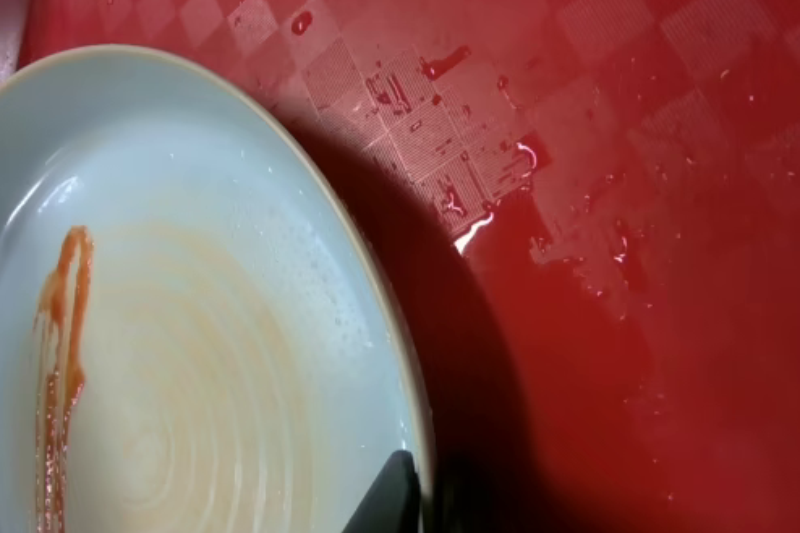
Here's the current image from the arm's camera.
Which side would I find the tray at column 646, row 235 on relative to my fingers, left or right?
right
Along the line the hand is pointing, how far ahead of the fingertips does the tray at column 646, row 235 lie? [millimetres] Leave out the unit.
10
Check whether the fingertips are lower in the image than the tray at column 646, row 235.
yes
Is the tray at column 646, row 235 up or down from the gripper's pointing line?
up
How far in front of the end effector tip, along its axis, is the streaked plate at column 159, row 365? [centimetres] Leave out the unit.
3.3
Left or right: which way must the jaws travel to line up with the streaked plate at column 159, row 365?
left
